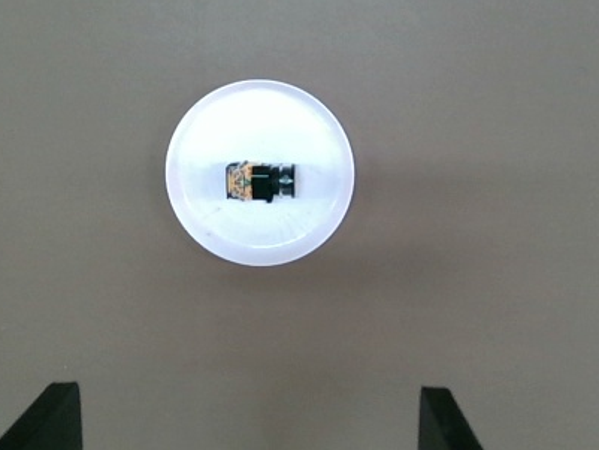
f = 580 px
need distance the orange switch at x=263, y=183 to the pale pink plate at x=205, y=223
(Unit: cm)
8.1 cm
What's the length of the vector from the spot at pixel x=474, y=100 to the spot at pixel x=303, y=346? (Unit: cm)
31.0 cm
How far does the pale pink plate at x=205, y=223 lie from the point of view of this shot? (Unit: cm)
59.3 cm
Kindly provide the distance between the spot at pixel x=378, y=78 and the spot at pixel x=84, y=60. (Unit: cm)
28.8 cm
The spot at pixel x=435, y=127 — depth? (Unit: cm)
57.1 cm
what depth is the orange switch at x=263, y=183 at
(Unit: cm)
55.8 cm
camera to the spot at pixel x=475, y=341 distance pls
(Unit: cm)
63.0 cm
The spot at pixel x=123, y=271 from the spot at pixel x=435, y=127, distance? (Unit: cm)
35.4 cm
